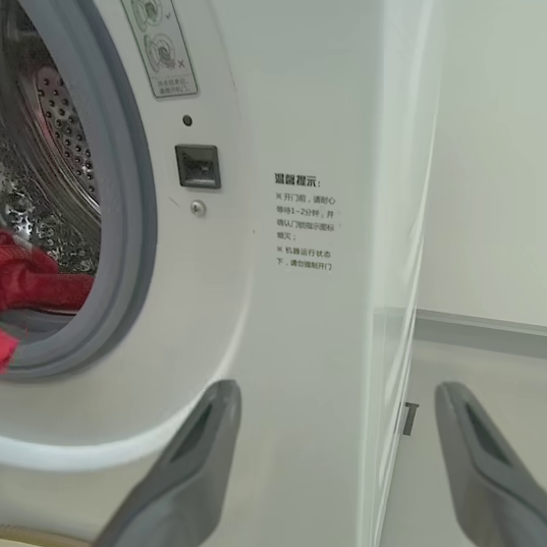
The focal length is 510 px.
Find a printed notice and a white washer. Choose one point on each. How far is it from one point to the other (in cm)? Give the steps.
Printed notice: pixel (307, 216), depth ≈ 22.7 cm
White washer: pixel (249, 244), depth ≈ 24.9 cm
Gap in the image plane ≈ 3.0 cm
Depth gap = 24.9 - 22.7 = 2.2 cm
Distance = √(gap in the image plane² + depth gap²) = √(3.0² + 2.2²) = 3.7 cm
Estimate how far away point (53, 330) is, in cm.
38.5
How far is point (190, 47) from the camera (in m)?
0.21
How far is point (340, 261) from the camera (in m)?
0.24
